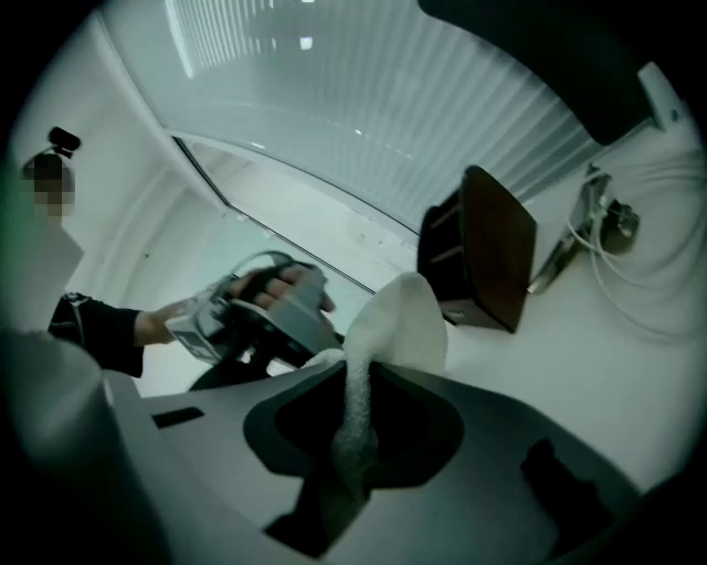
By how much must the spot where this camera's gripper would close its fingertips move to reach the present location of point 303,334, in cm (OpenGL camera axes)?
(-3.3, 1.2, -1.6)

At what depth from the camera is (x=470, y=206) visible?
13.2 cm

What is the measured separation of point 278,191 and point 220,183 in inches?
32.01

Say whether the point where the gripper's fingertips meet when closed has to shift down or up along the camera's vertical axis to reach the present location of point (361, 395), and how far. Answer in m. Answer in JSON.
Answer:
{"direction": "down", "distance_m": 0.020}

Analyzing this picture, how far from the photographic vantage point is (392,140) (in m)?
0.245

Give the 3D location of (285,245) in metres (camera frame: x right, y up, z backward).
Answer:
(-0.584, 0.312, -1.333)

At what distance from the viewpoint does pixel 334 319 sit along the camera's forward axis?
133.6cm

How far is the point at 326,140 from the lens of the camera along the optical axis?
0.305m

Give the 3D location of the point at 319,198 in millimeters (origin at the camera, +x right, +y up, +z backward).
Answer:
(-349, 846, -1548)

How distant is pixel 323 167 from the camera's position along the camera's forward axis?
38.8 centimetres

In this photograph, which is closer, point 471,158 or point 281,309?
point 281,309

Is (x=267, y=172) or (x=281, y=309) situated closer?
(x=281, y=309)

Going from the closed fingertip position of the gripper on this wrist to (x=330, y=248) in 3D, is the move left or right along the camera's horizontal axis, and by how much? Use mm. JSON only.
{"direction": "left", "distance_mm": 212}

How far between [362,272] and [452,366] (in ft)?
4.399

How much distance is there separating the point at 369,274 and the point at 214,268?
4.790 ft

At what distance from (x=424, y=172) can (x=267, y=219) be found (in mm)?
1586

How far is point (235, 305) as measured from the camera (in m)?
0.124

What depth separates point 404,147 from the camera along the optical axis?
246 millimetres

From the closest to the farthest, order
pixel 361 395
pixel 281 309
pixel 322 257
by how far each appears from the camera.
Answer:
pixel 361 395 < pixel 281 309 < pixel 322 257

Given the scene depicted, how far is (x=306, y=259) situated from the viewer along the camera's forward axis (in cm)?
133.8

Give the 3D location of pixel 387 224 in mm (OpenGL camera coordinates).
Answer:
(88, 156, -432)

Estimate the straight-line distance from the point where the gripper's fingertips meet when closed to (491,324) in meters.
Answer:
0.156

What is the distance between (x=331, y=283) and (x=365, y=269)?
0.342m

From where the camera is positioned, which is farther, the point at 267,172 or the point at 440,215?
the point at 267,172

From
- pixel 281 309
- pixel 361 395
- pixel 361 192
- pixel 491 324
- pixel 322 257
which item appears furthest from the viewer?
pixel 322 257

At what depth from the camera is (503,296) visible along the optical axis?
124 mm

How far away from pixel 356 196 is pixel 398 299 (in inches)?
14.85
